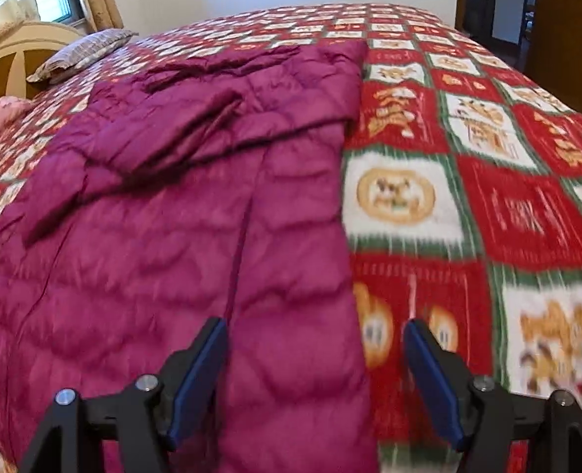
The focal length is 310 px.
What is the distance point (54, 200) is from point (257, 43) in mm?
524

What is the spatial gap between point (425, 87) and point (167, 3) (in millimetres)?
2482

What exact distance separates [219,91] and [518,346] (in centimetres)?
28.2

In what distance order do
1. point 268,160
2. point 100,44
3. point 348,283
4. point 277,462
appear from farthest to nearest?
point 100,44 → point 268,160 → point 348,283 → point 277,462

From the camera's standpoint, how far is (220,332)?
107 mm

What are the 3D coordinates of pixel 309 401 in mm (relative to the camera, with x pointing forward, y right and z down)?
(99, 6, 60)

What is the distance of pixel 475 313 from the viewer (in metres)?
0.125

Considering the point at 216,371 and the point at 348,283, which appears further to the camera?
the point at 348,283

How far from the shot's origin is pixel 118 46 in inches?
50.21

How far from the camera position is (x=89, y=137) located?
0.267 metres

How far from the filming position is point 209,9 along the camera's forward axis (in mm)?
1794

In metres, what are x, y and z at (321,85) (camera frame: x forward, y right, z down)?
(0.247, 0.026, -0.135)

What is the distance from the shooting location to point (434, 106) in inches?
10.47

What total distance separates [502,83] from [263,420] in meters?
0.482

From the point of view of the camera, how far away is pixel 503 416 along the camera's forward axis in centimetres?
5.2

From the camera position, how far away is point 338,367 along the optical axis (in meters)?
0.104

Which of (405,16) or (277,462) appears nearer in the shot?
(277,462)
